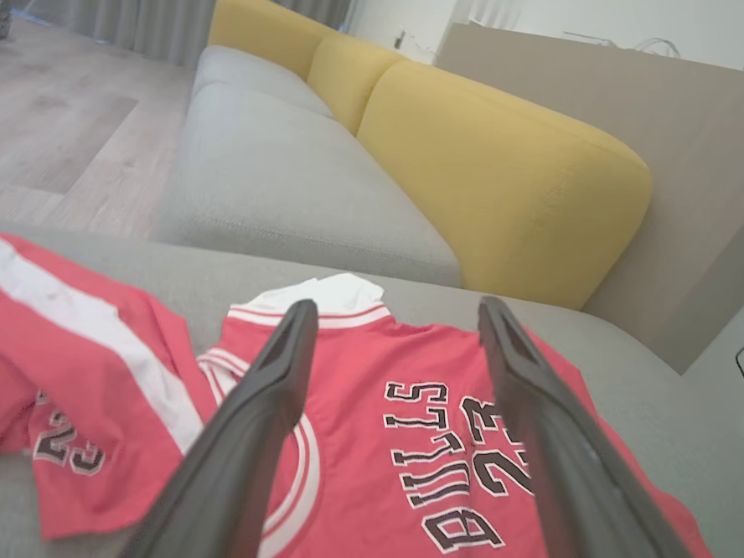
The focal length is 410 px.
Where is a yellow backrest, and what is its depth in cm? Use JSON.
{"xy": [525, 184], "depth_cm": 80.3}
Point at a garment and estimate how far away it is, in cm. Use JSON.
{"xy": [403, 482], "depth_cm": 29.6}
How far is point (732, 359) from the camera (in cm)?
83.0
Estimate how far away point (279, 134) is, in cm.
102.3
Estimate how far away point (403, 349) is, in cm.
41.6
